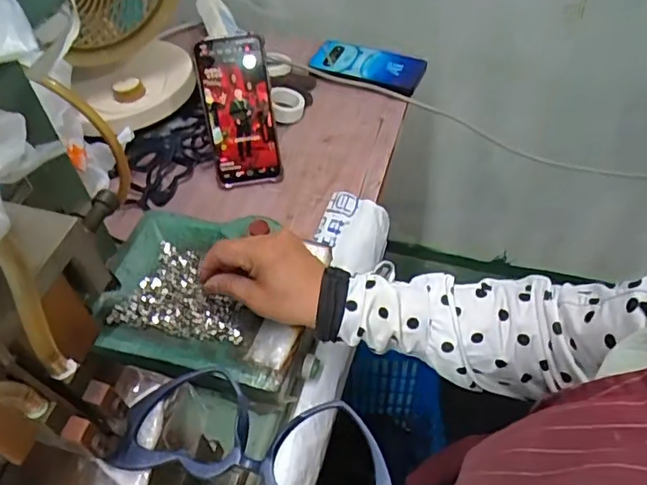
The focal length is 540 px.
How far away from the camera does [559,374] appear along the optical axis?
0.407 meters

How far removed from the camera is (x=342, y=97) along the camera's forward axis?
2.537 ft

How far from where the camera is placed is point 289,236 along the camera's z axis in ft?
1.482

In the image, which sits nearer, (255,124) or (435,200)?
(255,124)

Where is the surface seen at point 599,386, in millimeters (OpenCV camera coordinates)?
(144, 75, 284)

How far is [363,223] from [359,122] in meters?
0.177

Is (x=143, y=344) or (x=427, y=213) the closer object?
(x=143, y=344)

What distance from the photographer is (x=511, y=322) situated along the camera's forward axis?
0.410 metres

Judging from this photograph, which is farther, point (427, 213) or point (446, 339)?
point (427, 213)

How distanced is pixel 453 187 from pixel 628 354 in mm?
988

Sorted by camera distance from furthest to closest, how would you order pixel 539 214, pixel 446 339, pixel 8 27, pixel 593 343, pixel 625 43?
pixel 539 214
pixel 625 43
pixel 446 339
pixel 593 343
pixel 8 27

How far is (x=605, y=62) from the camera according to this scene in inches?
39.15

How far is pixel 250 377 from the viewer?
42.5cm

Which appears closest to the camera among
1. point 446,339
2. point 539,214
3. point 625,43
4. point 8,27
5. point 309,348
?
point 8,27

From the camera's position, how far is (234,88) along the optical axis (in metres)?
0.607

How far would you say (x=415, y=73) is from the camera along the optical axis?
2.583ft

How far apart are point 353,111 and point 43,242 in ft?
1.855

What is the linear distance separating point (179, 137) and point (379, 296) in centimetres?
40.4

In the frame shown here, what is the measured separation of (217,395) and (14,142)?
33.3 cm

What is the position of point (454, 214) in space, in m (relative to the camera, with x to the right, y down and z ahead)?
(0.324, -0.069, 1.343)

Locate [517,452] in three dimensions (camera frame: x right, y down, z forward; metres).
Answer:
(0.104, 0.113, 0.292)

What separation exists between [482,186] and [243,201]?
0.752 meters

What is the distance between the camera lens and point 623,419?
25.5 centimetres
